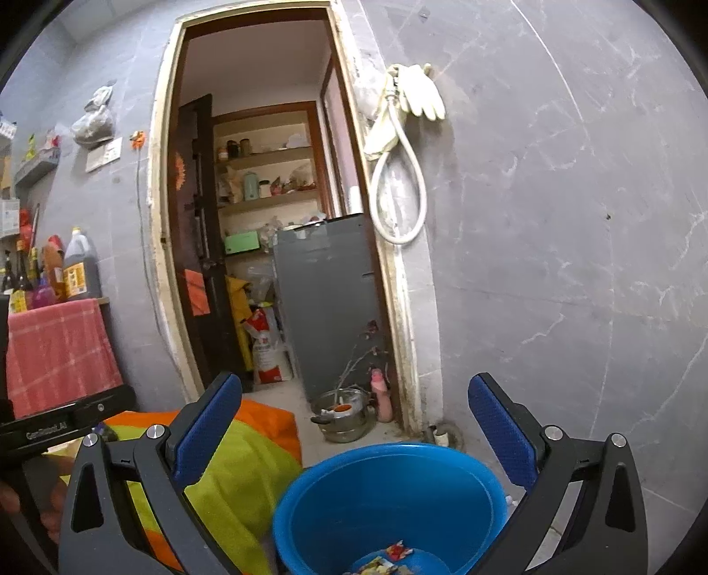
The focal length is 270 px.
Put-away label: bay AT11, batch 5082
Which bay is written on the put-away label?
AT11
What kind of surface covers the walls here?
Grey marble-look tiles
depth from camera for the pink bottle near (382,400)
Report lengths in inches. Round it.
Roughly 41 inches from the viewpoint.
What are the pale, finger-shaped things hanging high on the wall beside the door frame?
Rubber gloves
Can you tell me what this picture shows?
A gripper's two blue-padded fingers reach into a tiled room with a blue tub on the floor, bottles on a ledge, and a doorway leading to shelves and a grey cabinet-like object.
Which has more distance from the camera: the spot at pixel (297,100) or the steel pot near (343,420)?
The spot at pixel (297,100) sits farther back.
